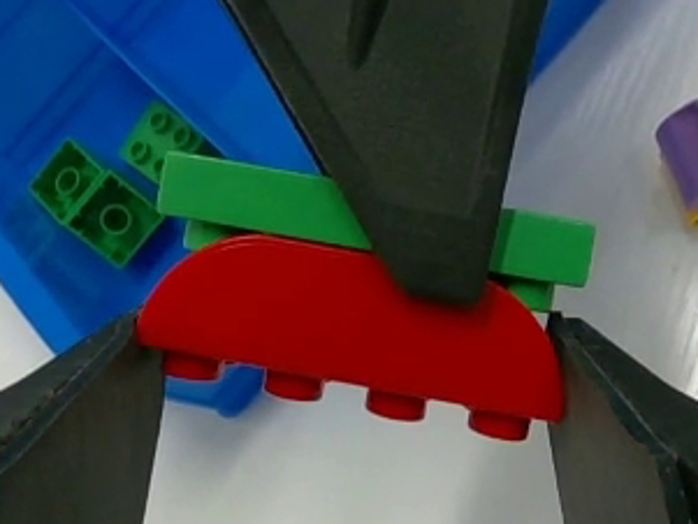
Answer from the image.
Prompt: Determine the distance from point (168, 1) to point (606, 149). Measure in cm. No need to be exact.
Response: 24

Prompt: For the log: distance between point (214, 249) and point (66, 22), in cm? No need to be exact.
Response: 34

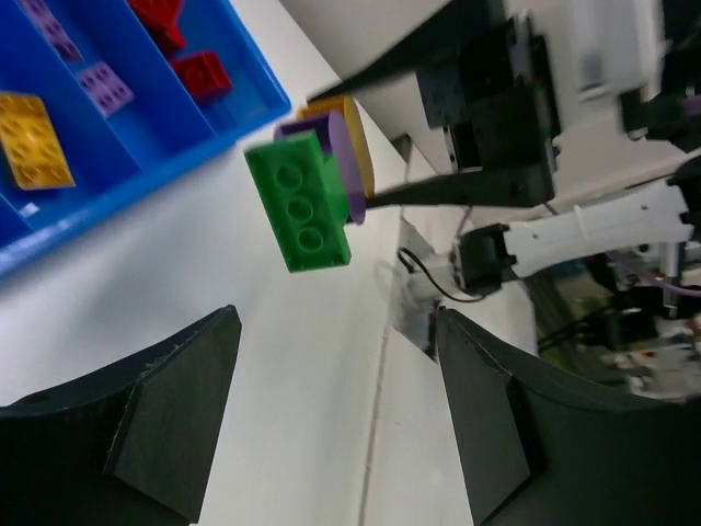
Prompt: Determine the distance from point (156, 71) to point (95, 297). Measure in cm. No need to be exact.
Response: 18

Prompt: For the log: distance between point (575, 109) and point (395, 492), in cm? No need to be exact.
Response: 45

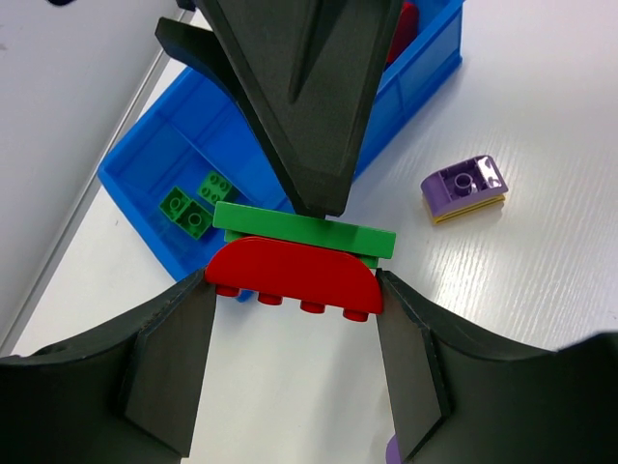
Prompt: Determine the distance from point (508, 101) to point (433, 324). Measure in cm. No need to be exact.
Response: 34

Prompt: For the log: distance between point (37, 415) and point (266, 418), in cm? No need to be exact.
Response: 32

